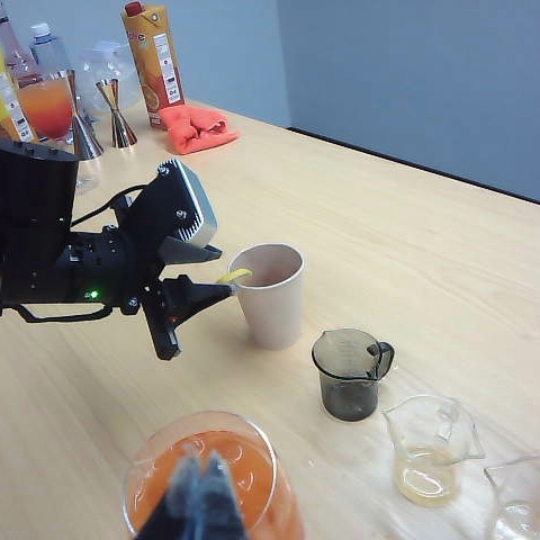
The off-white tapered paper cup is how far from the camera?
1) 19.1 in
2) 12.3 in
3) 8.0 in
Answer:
1
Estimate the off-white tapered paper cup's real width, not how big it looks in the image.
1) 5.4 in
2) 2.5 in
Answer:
2
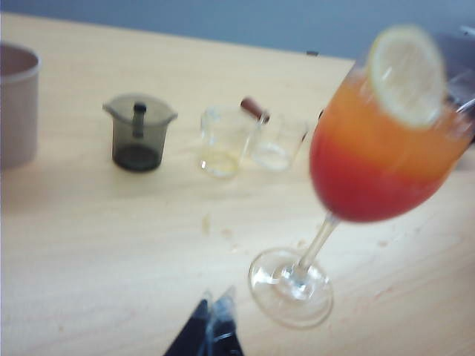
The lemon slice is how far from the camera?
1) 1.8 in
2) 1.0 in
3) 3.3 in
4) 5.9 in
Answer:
4
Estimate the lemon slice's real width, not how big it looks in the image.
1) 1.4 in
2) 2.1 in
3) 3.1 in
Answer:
1
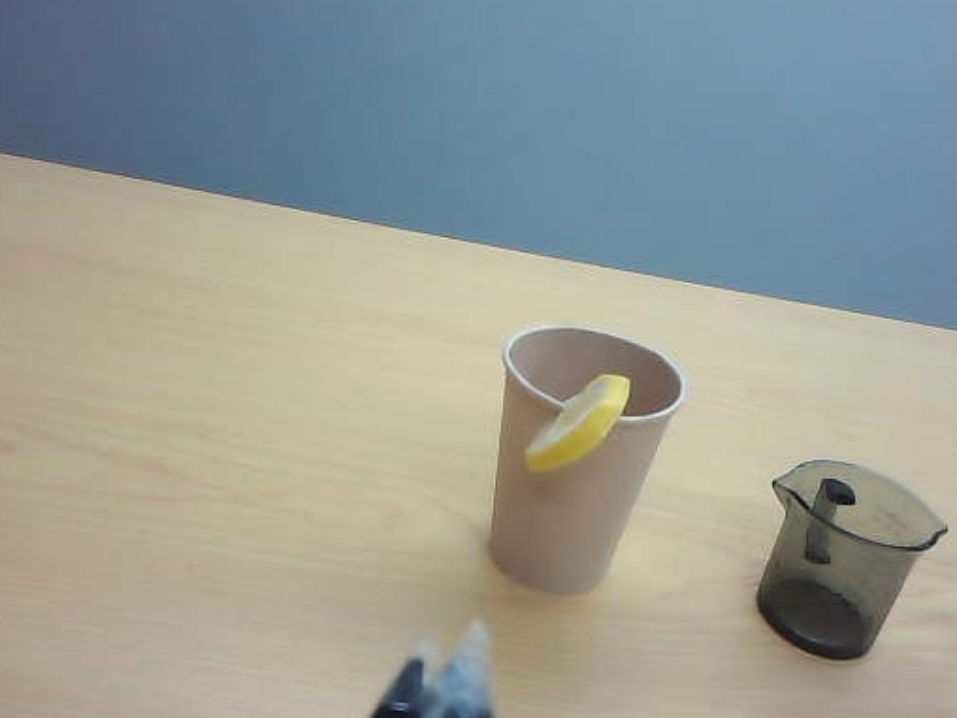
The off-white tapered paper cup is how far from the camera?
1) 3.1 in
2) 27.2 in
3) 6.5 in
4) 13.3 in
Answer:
4
